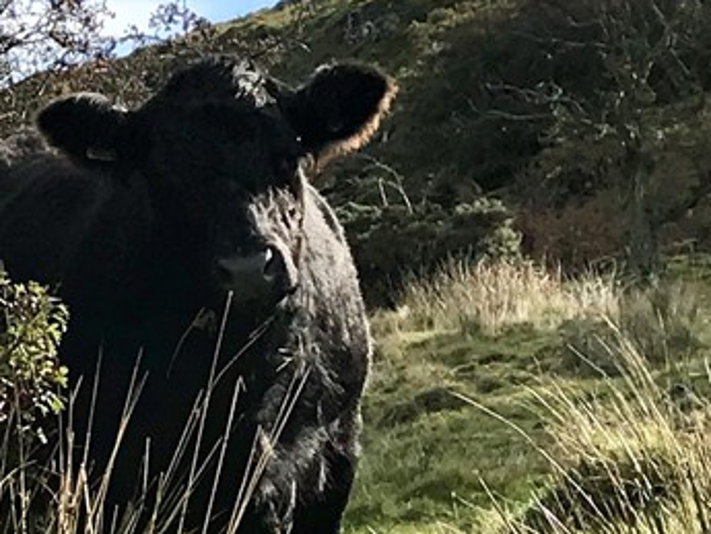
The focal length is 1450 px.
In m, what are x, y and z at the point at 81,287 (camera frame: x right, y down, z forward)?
(-1.13, 0.09, 5.99)

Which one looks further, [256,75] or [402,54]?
[402,54]

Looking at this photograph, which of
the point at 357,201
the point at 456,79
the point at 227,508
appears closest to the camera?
the point at 227,508

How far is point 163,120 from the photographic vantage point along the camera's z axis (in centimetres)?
575

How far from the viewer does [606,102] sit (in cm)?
2672

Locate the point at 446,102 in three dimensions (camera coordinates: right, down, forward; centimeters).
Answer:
(228, -415, 3667)

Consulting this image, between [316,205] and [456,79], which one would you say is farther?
[456,79]

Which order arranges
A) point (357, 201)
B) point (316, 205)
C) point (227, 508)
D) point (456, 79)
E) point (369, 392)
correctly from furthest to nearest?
point (456, 79), point (357, 201), point (369, 392), point (316, 205), point (227, 508)

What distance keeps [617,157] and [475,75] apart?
905 cm

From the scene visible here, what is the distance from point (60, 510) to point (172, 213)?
1.97 metres

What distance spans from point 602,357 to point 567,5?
26.8 metres

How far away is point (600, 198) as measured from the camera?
2779 centimetres

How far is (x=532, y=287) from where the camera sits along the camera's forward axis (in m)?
15.8

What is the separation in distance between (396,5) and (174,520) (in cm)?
4288

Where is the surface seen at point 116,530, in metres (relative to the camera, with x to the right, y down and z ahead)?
(-0.79, 0.87, 4.77)

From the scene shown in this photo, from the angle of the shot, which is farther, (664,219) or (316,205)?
(664,219)

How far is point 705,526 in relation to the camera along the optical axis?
3545 millimetres

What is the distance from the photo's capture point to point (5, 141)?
8.37 meters

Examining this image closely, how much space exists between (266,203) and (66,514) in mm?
1691

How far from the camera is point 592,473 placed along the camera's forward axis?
6693 mm

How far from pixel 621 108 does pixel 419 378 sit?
31.7ft

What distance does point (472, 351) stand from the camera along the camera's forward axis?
13.3 m

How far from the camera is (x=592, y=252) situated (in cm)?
2440
